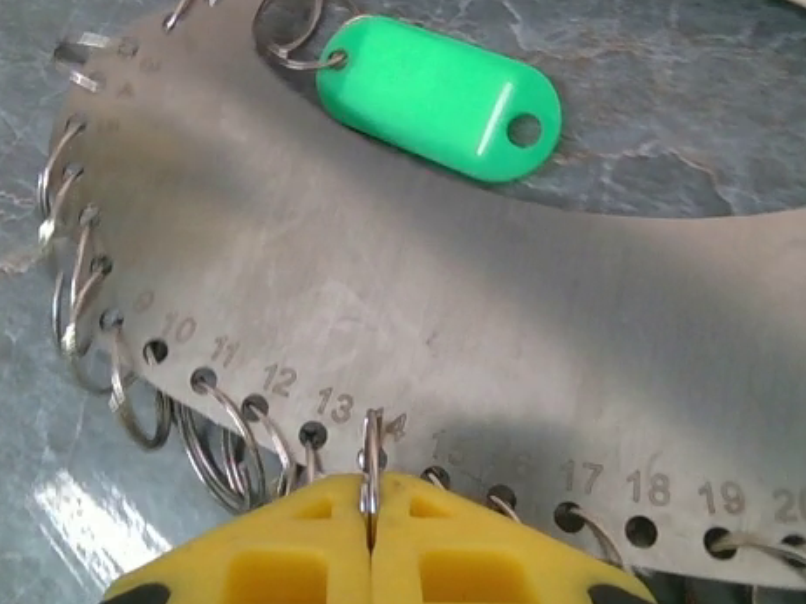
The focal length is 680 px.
Input: In this picture, how far from the camera is the green key in m? Roughly is fine. Return JSON.
Output: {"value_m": 0.12}
Input: In this picture, how far from the camera is the thin curved metal plate in m? Roughly is fine. Return JSON.
Output: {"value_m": 0.10}
Input: dist the green key at (468, 109) to the thin curved metal plate at (709, 372) in m? Roughly is fine. Return JSON.
Output: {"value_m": 0.06}
